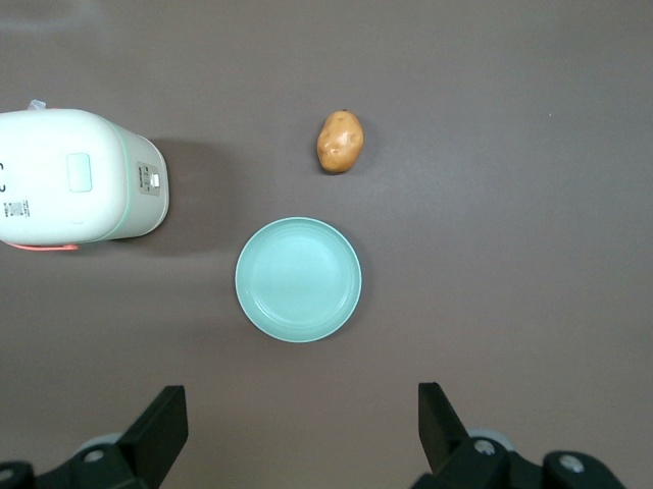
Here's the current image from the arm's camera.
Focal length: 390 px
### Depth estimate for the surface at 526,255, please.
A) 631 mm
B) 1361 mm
A) 631 mm

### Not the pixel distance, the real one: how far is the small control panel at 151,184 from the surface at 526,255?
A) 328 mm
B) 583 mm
B) 583 mm

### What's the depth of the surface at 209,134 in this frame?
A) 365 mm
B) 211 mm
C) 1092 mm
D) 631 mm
D) 631 mm

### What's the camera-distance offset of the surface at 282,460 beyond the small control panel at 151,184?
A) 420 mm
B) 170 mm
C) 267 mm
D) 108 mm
D) 108 mm

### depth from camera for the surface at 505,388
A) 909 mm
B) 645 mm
B) 645 mm

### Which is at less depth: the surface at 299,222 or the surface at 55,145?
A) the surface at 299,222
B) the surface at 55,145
B) the surface at 55,145

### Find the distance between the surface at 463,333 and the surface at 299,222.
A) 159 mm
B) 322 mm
B) 322 mm

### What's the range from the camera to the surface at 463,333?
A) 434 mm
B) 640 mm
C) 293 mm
B) 640 mm

